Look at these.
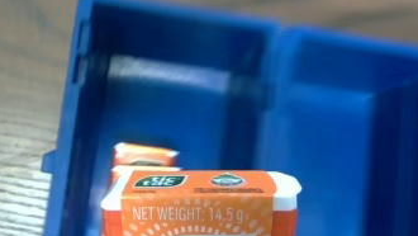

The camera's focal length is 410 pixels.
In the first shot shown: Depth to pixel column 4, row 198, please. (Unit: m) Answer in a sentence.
Pixel column 4, row 198 lies at roughly 0.253m from the camera.
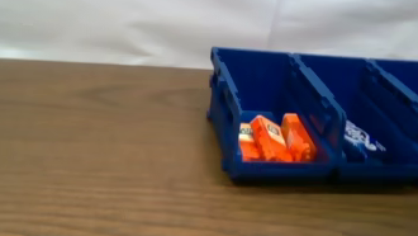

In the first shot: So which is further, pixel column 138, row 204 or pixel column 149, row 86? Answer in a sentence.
Depth comparison of pixel column 138, row 204 and pixel column 149, row 86: the farther is pixel column 149, row 86.
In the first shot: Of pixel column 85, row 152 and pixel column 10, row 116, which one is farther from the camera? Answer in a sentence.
Between pixel column 10, row 116 and pixel column 85, row 152, the greater distance from the camera belongs to pixel column 10, row 116.
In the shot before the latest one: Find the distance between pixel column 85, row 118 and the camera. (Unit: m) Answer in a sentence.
Pixel column 85, row 118 lies at roughly 0.209m from the camera.
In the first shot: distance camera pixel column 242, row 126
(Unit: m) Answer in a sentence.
The camera depth at pixel column 242, row 126 is 0.243m.
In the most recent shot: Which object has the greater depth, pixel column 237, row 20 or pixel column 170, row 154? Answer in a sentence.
Comparing how far pixel column 237, row 20 and pixel column 170, row 154 are from the camera, the farther is pixel column 237, row 20.
